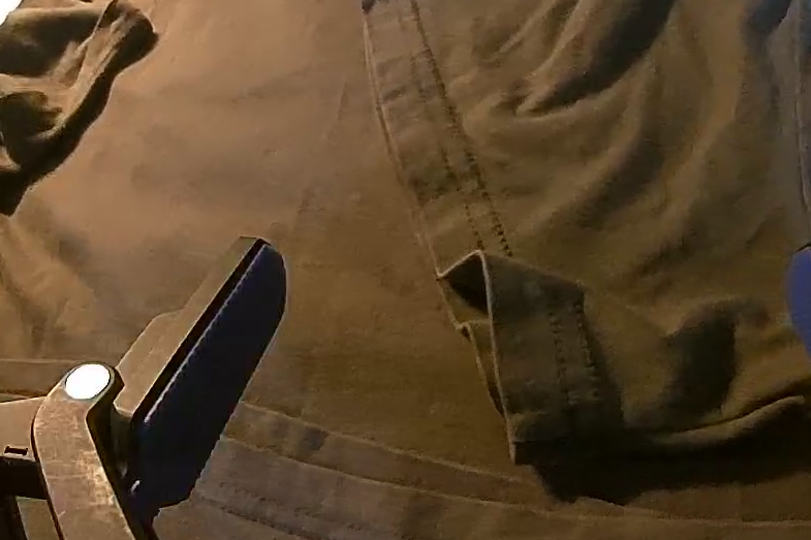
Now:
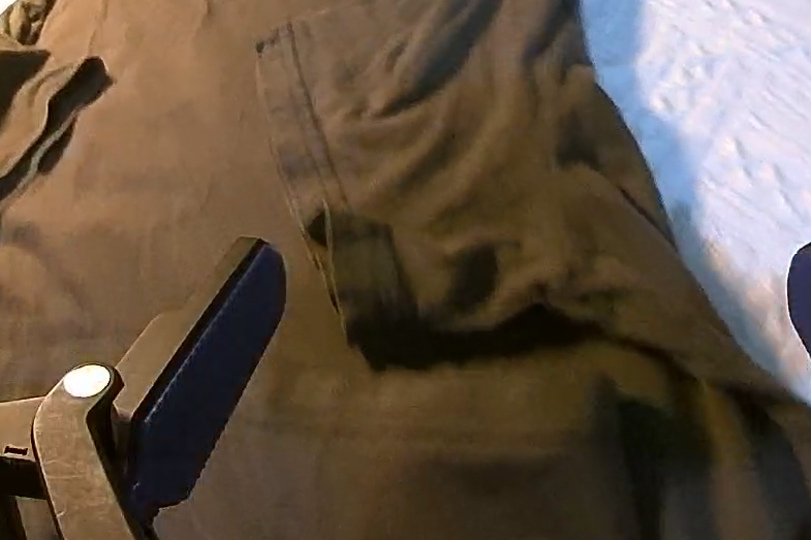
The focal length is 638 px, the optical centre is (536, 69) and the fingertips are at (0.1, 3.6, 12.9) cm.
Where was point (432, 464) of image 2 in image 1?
out of view
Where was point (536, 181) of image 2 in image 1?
[783, 215]
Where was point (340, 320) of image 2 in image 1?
[505, 424]
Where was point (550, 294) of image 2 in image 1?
out of view
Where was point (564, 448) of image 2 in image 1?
out of view
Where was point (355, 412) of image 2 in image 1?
out of view
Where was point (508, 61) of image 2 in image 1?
[726, 32]
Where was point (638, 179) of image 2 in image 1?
out of view
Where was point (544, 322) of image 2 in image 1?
[802, 436]
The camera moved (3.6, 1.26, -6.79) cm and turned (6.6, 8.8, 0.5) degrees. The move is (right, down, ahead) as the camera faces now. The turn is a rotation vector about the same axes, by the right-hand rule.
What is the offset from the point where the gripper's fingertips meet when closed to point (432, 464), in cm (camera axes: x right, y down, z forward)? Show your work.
Match in image 1: out of view, so can't triangulate
Depth ≈ 13.8 cm
Right of the camera ≈ -2.6 cm
Down from the camera ≈ 10.1 cm
Offset = (right, down, depth) - fingertips = (-2.6, 10.1, 13.8) - (0.1, 3.6, 12.9) = (-2.7, 6.5, 0.9) cm
If I closed now, would that point be between the fingertips? no
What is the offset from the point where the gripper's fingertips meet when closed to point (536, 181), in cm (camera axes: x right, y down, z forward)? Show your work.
Match in image 1: (783, 215)
Lens distortion: too large to triangulate
Depth ≈ 20.5 cm
Right of the camera = (x - centre x) × depth / focal length = (536 - 536) × 20.5 / 638 = 0.0 cm
Down from the camera = (y - centre y) × depth / focal length = (181 - 69) × 20.5 / 638 = 3.6 cm
Offset = (right, down, depth) - fingertips = (0.0, 3.6, 20.5) - (0.1, 3.6, 12.9) = (-0.1, 0.0, 7.6) cm
If I closed now, would that point be between the fingertips? no
